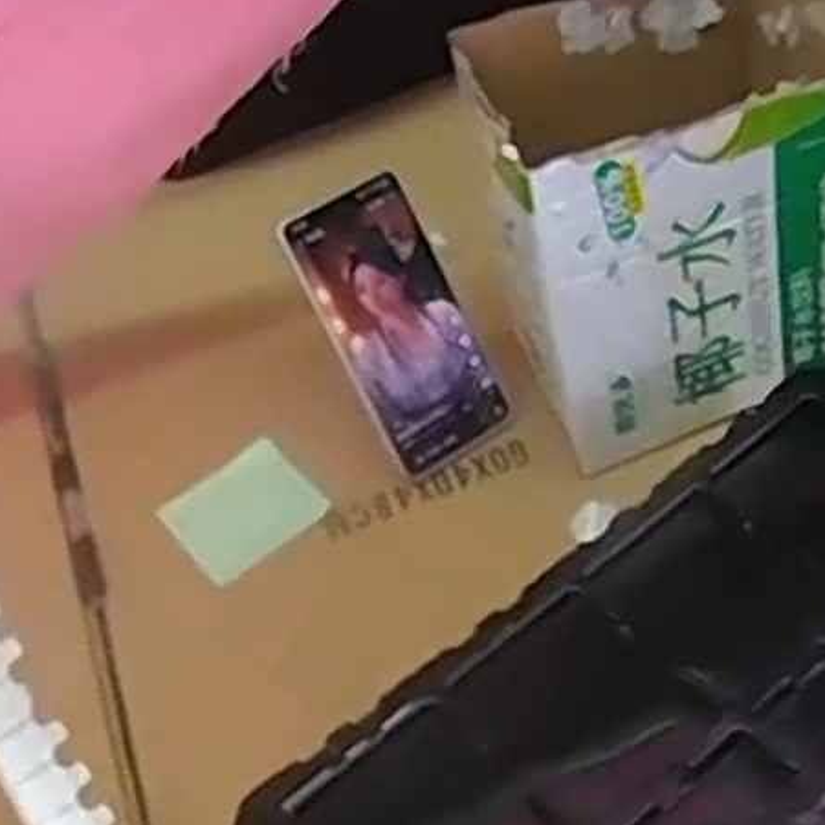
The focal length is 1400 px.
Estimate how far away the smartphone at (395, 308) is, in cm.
79.4
